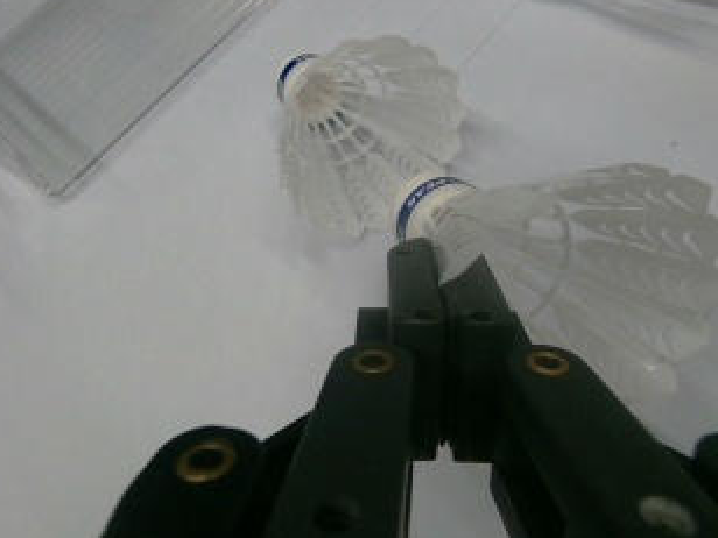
[request] What depth would a depth sensor at the camera report for the spot at (162,133) (m)?
[reply] Around 0.239 meters.
[request] distance the spot at (19,257) and the spot at (171,85)
In m, please.
[reply] About 0.105 meters.
[request] Let me know the depth of the spot at (24,504). In m, please.
[reply] The camera is 0.176 meters from the spot at (24,504).
